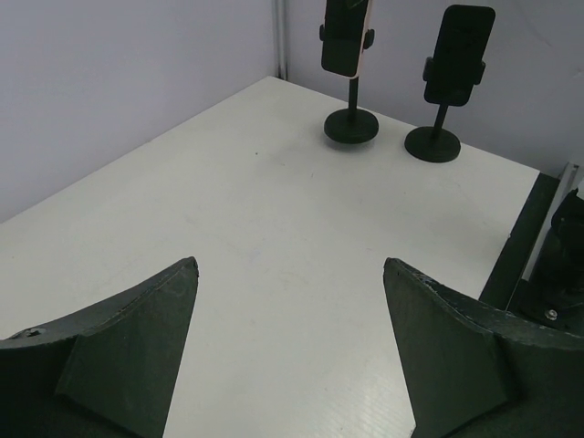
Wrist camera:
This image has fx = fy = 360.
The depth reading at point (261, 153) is 28.8 inches.
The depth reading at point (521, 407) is 2.5 inches.
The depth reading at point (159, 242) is 22.5 inches.
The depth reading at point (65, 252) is 21.9 inches.
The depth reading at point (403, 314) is 4.9 inches.
